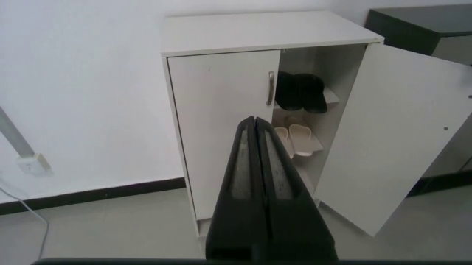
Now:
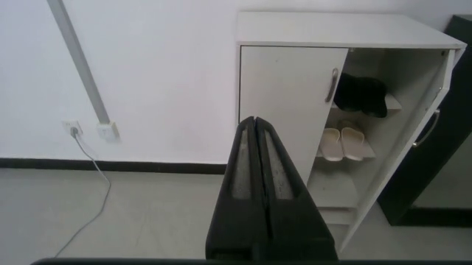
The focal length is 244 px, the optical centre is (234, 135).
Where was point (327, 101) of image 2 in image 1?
[268, 104]
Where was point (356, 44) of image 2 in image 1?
[287, 45]
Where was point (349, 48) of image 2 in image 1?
[281, 50]
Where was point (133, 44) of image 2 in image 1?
[46, 62]
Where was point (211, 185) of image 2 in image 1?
[168, 202]
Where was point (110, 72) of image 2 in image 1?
[22, 97]
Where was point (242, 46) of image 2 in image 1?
[168, 58]
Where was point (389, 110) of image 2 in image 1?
[328, 104]
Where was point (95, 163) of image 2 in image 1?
[24, 202]
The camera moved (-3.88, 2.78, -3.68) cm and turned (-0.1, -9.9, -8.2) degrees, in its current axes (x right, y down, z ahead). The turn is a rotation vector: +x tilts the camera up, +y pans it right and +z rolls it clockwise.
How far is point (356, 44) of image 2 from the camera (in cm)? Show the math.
In image 1: (287, 45)
Lens distortion: small
Without the rotation = (287, 45) rotated by (0.1, 9.9, 8.2) degrees = (347, 51)
Shift in x = 347 - 356 = -9 px, too small to triangulate
Estimated depth ≈ 50.5 cm
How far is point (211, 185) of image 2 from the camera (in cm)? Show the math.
In image 1: (168, 202)
Lens distortion: small
Without the rotation = (168, 202) rotated by (0.1, 9.9, 8.2) degrees = (203, 192)
Shift in x = 203 - 211 = -8 px, too small to triangulate
Estimated depth ≈ 111.5 cm
